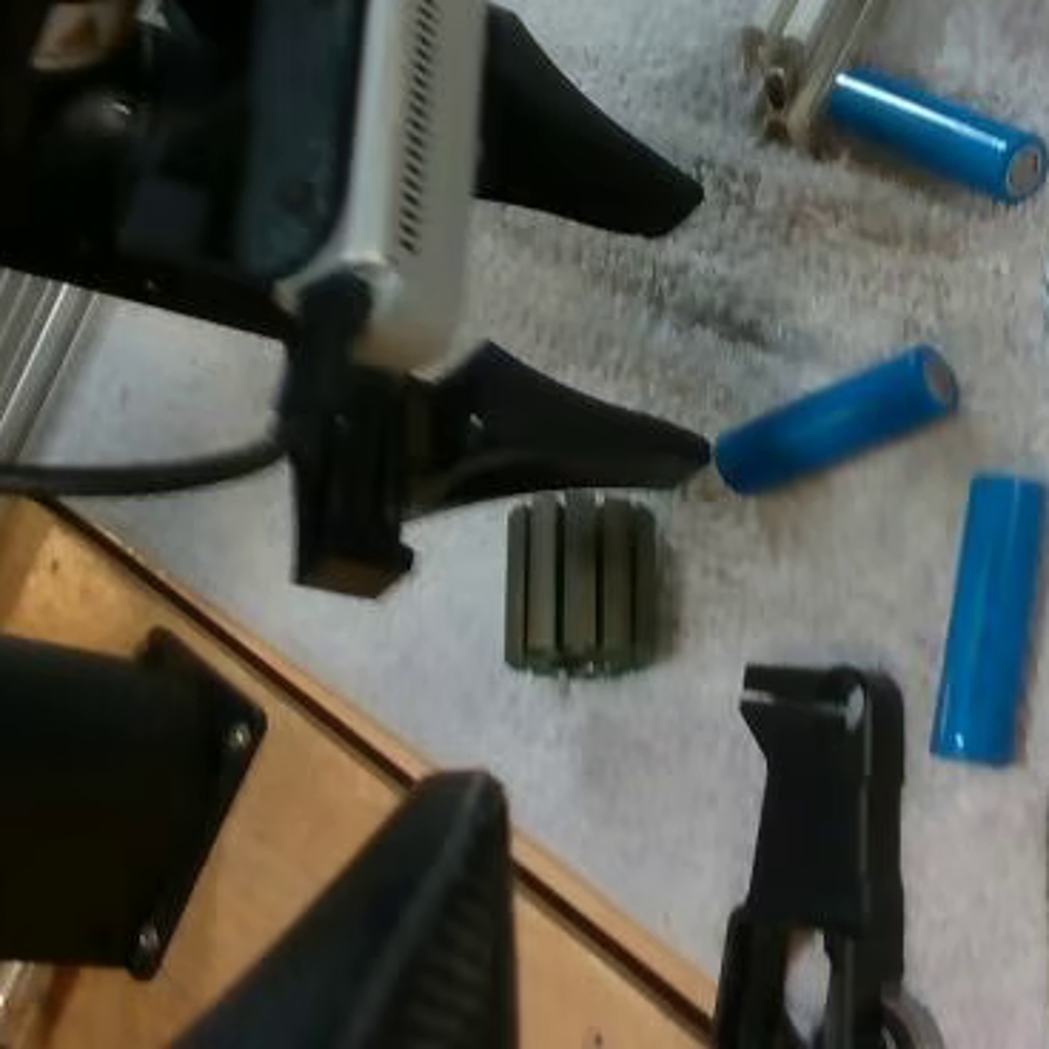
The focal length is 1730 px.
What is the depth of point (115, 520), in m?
0.659
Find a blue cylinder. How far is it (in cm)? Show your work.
Position in the image: (890, 400)
Edges: (821, 388), (850, 453)
Apparent size = √((850 − 821)² + (453 − 388)²) = 71 px
Physical size ≈ 1.8 cm
Distance from the camera = focal length × physical size ÷ apparent size = 1730 × 1.8 ÷ 71 = 43.9 cm
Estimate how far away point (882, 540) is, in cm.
43.2
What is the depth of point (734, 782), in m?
0.439
